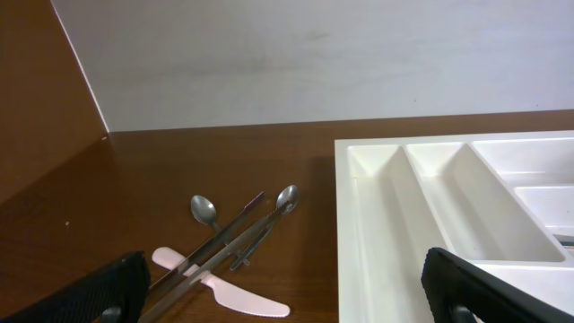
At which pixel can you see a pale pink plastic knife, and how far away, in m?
(228, 292), 0.279 m

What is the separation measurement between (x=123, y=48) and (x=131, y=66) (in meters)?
0.04

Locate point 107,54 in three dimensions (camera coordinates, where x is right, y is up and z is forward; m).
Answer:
(-0.376, 0.223, 0.597)

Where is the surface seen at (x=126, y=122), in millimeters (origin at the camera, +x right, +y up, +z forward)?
(-373, 92, 667)

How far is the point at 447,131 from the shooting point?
0.51 meters

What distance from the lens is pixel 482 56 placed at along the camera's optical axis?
51.1cm

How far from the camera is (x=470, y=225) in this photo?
1.063 ft

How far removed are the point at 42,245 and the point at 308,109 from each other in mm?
473

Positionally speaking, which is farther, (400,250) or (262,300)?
(400,250)

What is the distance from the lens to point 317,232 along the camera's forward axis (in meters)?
0.34

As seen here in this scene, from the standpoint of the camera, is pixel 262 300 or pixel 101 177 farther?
pixel 101 177

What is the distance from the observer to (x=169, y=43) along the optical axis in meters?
0.57

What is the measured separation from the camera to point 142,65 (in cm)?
59.6

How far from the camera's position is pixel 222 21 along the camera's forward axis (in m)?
0.54

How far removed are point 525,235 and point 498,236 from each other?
0.04 meters

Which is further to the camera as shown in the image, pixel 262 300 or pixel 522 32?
pixel 522 32

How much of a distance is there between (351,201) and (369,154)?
0.11 metres

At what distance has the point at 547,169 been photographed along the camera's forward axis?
1.277 feet
